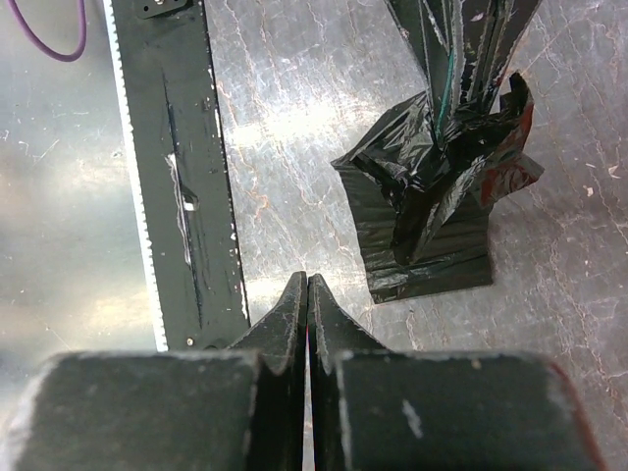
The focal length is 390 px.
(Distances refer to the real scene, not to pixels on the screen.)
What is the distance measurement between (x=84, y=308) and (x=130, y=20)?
0.364m

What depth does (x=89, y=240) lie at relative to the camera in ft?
1.608

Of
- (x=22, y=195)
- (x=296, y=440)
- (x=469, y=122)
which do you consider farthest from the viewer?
(x=22, y=195)

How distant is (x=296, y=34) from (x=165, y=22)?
162 millimetres

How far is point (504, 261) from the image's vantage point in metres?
0.367

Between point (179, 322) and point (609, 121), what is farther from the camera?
point (179, 322)

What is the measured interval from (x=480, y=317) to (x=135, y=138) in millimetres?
435

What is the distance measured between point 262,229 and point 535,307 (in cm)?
28.6

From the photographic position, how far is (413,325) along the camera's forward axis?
0.394m

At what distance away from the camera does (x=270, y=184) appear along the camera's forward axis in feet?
1.387

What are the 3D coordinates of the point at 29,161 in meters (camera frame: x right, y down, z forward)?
(-0.375, -0.100, 0.506)

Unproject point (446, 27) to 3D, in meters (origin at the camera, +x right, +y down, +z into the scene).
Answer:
(0.043, -0.066, 0.121)

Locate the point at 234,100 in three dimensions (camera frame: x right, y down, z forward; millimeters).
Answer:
(-87, -152, 427)

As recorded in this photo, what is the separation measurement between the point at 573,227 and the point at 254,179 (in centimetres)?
31.9

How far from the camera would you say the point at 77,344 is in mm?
507

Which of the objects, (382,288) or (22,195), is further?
(22,195)

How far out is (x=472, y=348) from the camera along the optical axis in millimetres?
381

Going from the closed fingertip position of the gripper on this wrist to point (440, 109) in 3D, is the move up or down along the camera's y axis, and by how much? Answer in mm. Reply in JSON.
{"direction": "up", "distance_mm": 64}

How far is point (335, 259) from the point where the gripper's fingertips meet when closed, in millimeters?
263

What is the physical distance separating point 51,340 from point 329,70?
50.2cm

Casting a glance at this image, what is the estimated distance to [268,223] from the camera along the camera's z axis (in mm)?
427

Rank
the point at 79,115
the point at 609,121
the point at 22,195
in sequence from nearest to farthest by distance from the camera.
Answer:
the point at 609,121 → the point at 79,115 → the point at 22,195

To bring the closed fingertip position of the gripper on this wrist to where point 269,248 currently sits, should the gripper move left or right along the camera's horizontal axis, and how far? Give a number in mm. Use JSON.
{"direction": "left", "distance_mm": 46}

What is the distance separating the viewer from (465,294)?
14.91 inches

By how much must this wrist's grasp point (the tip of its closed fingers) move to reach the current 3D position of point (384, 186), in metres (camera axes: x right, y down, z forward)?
(0.032, -0.039, 0.012)

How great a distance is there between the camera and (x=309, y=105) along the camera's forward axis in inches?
15.95

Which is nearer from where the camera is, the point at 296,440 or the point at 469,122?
the point at 296,440
